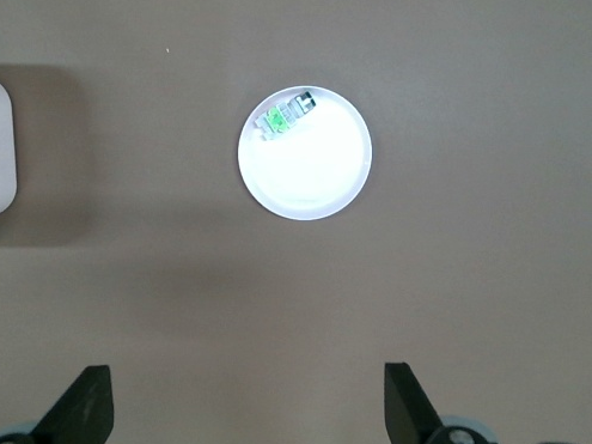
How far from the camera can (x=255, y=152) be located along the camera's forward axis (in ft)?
2.127

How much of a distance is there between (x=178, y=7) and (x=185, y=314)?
438 millimetres

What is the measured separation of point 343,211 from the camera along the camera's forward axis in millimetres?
673

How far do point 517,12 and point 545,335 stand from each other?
0.472 meters

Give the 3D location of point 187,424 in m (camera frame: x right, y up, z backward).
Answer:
(-0.169, -0.313, -0.721)

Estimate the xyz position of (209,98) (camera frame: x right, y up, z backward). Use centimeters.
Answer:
(-12.1, 17.3, -64.0)

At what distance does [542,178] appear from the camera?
0.673 metres

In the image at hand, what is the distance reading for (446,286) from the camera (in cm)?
69.6

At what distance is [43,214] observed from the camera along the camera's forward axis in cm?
66.0

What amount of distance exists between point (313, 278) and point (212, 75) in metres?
0.324

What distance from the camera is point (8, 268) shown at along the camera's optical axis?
672 mm

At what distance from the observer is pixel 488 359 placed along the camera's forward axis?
0.717 meters

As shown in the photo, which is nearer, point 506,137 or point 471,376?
point 506,137

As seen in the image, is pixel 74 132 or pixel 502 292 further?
pixel 502 292

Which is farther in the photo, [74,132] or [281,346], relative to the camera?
[281,346]

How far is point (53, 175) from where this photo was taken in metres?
0.651

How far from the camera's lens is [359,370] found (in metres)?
0.714

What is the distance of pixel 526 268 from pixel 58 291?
69.7 cm

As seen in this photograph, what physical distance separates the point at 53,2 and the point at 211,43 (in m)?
0.225

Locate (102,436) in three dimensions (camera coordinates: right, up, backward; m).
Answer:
(-0.059, -0.065, -0.140)

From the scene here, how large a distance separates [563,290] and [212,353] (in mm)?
534
